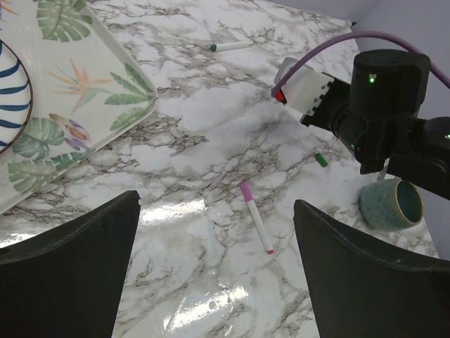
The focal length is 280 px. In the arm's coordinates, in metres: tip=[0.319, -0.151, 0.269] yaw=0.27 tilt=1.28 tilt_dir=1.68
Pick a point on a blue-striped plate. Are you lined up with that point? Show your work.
Blue-striped plate: pixel (16, 91)
Where the gripper would land if lowered straight down: (132, 247)
Offset right in the image ≈ -0.161 m
Offset up in the image ≈ 0.169 m
Image right, in the arm's axes = (cos(yaw), sin(yaw)) = (cos(0.27), sin(0.27)) = (0.964, 0.267)
Image up, in the arm's axes = (-sin(yaw), cos(yaw)) = (-0.267, 0.964)
Move = offset right × image right + offset up × image up = -0.161 × (0.964, 0.267) + 0.169 × (-0.267, 0.964) = (-0.200, 0.120) m
Goal = tip + move = (0.319, -0.151) + (-0.200, 0.120) = (0.119, -0.031) m
Distance to move = √((-0.200)² + 0.120²) = 0.233 m
Lined up (within 0.02 m)? 0.233 ≥ 0.02, so no
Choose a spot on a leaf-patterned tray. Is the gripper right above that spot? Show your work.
Leaf-patterned tray: pixel (93, 91)
Where the gripper would land if lowered straight down: (132, 247)
Offset right in the image ≈ -0.082 m
Offset up in the image ≈ 0.206 m
Image right, in the arm's axes = (cos(yaw), sin(yaw)) = (cos(0.27), sin(0.27)) = (0.964, 0.267)
Image up, in the arm's axes = (-sin(yaw), cos(yaw)) = (-0.267, 0.964)
Move = offset right × image right + offset up × image up = -0.082 × (0.964, 0.267) + 0.206 × (-0.267, 0.964) = (-0.134, 0.177) m
Goal = tip + move = (0.319, -0.151) + (-0.134, 0.177) = (0.185, 0.026) m
Distance to move = √((-0.134)² + 0.177²) = 0.222 m
Lined up (within 0.02 m)? 0.222 ≥ 0.02, so no
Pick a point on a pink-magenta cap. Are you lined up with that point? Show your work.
Pink-magenta cap: pixel (244, 186)
Where the gripper would land if lowered straight down: (132, 247)
Offset right in the image ≈ 0.167 m
Offset up in the image ≈ 0.107 m
Image right, in the arm's axes = (cos(yaw), sin(yaw)) = (cos(0.27), sin(0.27)) = (0.964, 0.267)
Image up, in the arm's axes = (-sin(yaw), cos(yaw)) = (-0.267, 0.964)
Move = offset right × image right + offset up × image up = 0.167 × (0.964, 0.267) + 0.107 × (-0.267, 0.964) = (0.132, 0.148) m
Goal = tip + move = (0.319, -0.151) + (0.132, 0.148) = (0.451, -0.003) m
Distance to move = √(0.132² + 0.148²) = 0.198 m
Lined up (within 0.02 m)? 0.198 ≥ 0.02, so no
